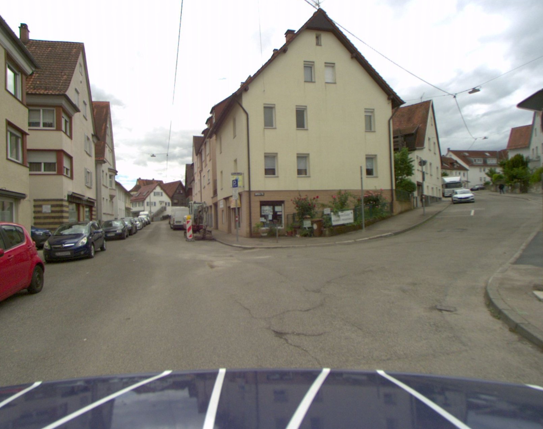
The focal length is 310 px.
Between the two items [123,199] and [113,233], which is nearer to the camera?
[113,233]

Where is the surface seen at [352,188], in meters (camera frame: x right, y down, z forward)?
(5.02, -1.69, 20.96)

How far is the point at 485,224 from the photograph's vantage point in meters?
17.1

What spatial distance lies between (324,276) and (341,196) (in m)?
12.3

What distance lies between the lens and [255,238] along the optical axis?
59.9 feet

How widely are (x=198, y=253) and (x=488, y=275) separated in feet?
30.2

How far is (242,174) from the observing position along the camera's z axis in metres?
19.3

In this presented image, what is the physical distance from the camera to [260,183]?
1880 centimetres

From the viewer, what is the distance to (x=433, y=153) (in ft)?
129

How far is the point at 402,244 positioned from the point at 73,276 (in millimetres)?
11897

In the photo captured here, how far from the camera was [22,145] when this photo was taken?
1271 centimetres

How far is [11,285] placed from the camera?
4794 millimetres

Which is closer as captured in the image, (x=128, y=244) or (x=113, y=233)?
(x=128, y=244)

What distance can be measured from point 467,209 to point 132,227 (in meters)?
27.6

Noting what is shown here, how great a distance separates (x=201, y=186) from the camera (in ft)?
131

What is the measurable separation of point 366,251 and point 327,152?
10.1 metres

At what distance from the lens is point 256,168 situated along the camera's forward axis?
737 inches

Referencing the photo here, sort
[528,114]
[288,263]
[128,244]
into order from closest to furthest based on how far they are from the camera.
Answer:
[528,114] → [288,263] → [128,244]

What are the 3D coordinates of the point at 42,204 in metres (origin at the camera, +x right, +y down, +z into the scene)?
(-14.54, -0.66, 17.48)

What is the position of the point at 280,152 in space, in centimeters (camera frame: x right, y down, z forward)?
(42, -380, 1924)

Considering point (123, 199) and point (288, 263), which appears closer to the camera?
point (288, 263)

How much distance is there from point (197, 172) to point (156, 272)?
36746 mm

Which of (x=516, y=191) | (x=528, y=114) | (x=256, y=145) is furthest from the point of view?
(x=516, y=191)
